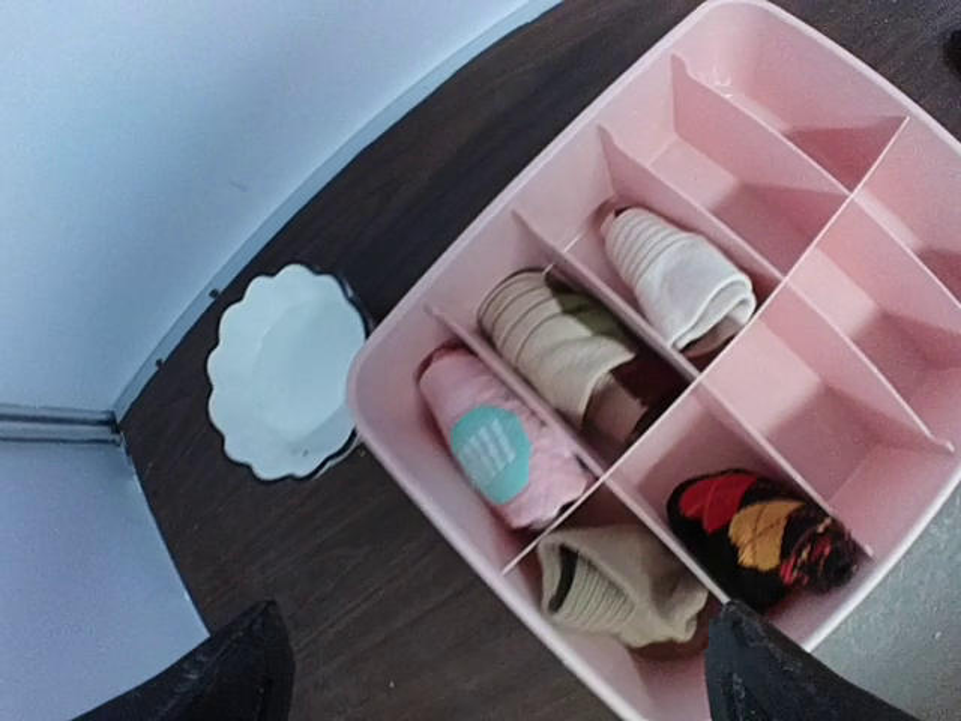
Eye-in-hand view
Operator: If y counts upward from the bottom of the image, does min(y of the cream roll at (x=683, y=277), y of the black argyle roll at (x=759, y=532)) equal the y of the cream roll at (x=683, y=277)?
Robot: no
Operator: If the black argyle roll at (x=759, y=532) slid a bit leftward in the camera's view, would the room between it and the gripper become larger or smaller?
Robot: smaller
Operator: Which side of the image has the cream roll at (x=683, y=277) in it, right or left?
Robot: right
